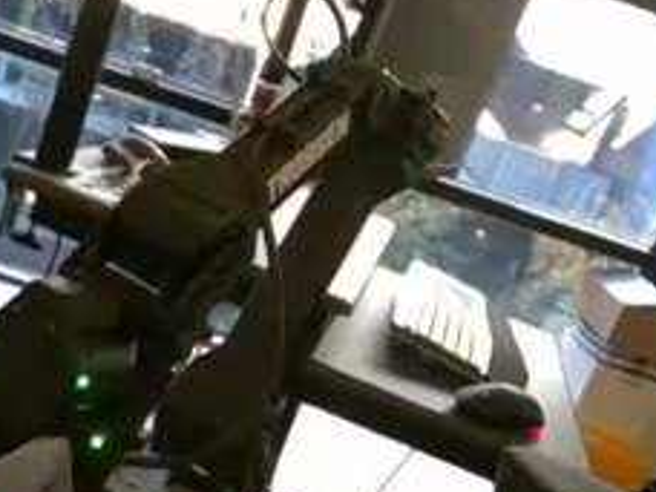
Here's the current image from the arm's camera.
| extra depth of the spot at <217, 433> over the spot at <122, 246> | 14.8 cm |
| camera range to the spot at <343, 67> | 64.8 cm |
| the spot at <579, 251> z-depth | 367.0 cm |
